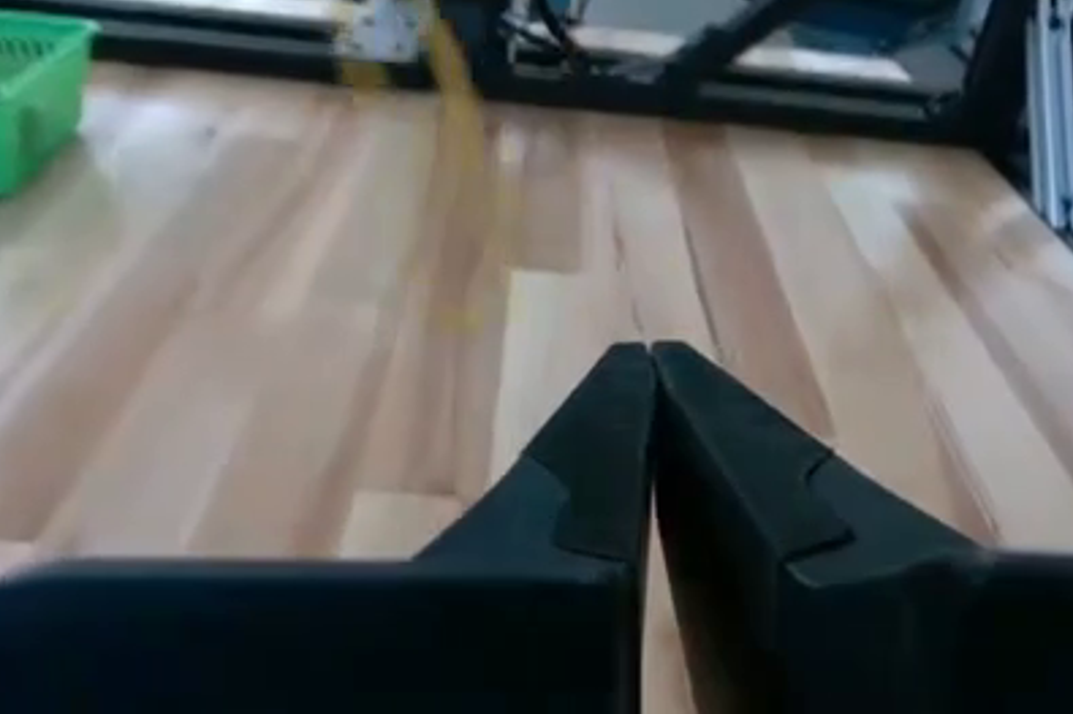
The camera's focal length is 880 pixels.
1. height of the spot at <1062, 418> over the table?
Around 0.0 centimetres
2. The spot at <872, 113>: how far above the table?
Around 1.7 centimetres
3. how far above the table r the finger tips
Around 15.6 centimetres
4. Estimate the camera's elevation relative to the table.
Around 22.6 centimetres
